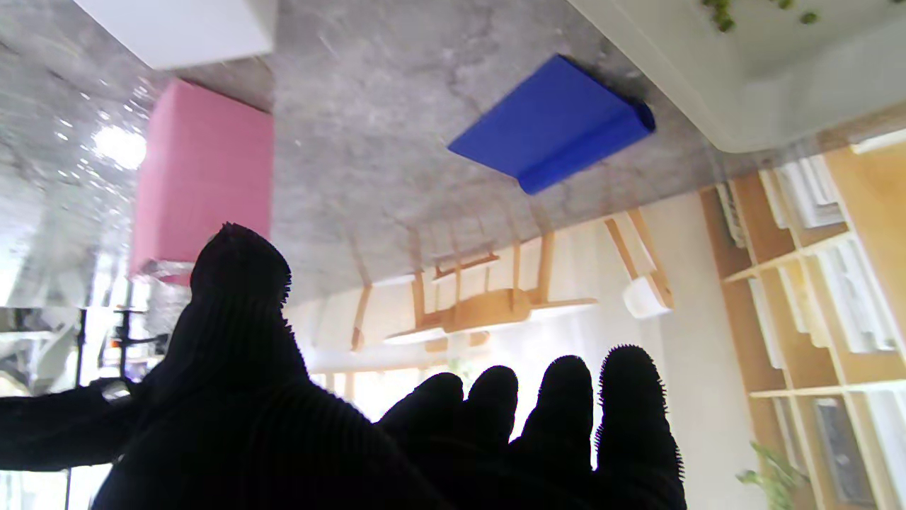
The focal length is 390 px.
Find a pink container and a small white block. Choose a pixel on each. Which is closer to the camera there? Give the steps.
Pink container: pixel (206, 170), depth ≈ 21.1 cm
Small white block: pixel (178, 29), depth ≈ 14.8 cm
Depths: 14.8 < 21.1
Answer: small white block
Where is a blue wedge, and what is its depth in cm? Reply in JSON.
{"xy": [559, 123], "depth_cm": 27.5}
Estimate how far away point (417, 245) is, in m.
0.558
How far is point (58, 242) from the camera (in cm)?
42.8
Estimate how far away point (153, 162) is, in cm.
21.3
